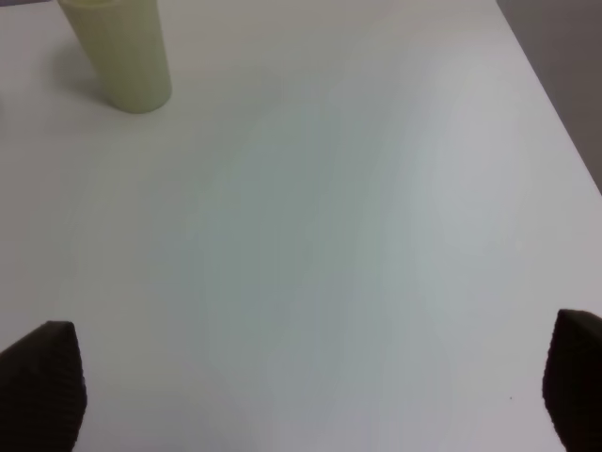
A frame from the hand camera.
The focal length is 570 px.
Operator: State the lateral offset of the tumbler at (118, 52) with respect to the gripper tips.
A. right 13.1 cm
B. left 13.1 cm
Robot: B. left 13.1 cm
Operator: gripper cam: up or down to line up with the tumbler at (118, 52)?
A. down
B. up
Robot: B. up
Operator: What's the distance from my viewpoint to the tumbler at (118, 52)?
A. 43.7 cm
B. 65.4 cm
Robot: A. 43.7 cm
